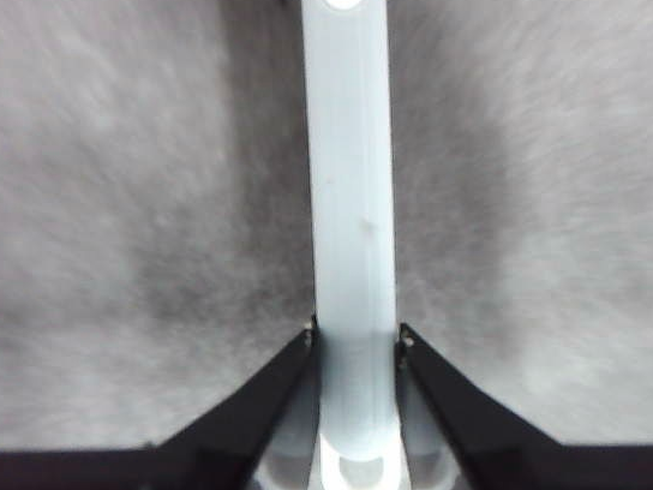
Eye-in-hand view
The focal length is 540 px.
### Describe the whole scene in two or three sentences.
A long, narrow, pale bluish-white object runs down the middle of the view, with its lower end between two dark gripper fingers. Behind it is a blurry, mottled grey surface with a soft, fuzzy look. Darker shadowy patches show on both sides of the object.

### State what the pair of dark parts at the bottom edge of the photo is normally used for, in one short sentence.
They are normally used for gripping and holding objects.

### Answer this for the image: the spot near <120, 209> closer to the camera than the spot at pixel <459, 383>?
No

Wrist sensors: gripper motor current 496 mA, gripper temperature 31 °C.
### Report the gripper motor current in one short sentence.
The gripper motor current is 496 mA.

### Tell me by how much the spot at pixel <570, 348> is farther from the camera than the spot at pixel <323, 1>.
0.036 m

### As seen in the photo, which lies farther from the camera: the spot at pixel <0, 29> or the spot near <353, 184>?
The spot at pixel <0, 29>

### How much distance separates the camera from the spot at pixel <33, 264>?
0.146 m

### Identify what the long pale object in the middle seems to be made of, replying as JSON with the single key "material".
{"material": "plastic"}

